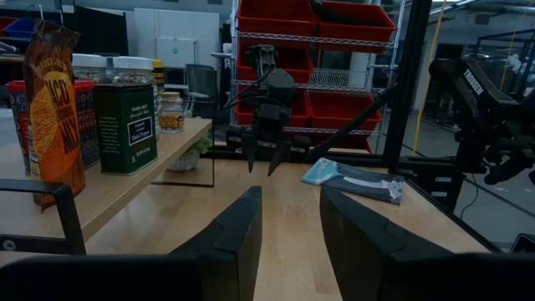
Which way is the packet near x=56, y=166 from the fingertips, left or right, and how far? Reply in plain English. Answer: Best guess: 16.1 cm left.
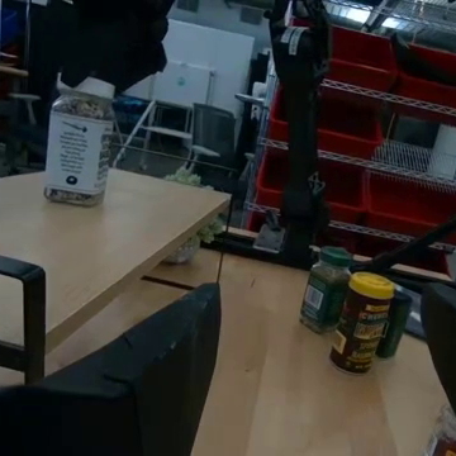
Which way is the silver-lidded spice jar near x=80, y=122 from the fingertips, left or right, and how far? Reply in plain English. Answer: Best guess: 17.3 cm left.
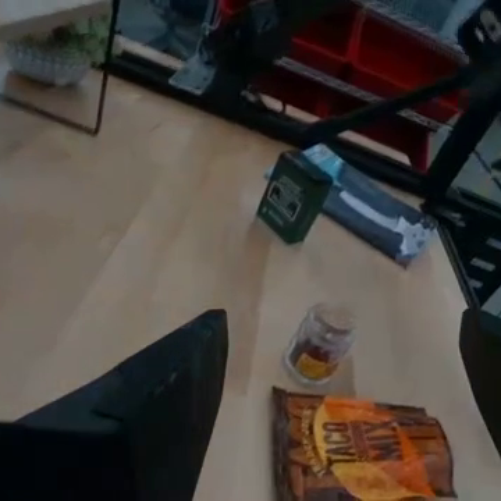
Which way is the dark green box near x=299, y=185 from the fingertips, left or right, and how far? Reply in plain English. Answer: Best guess: 1.7 cm left.
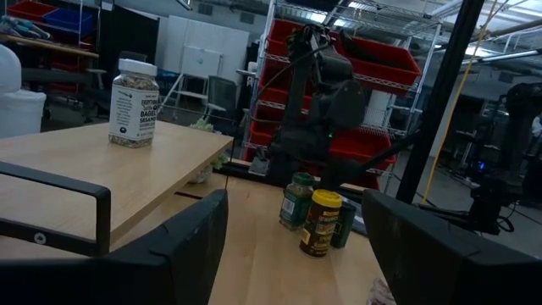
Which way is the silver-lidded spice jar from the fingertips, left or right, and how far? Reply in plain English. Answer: Best guess: 17.4 cm left.
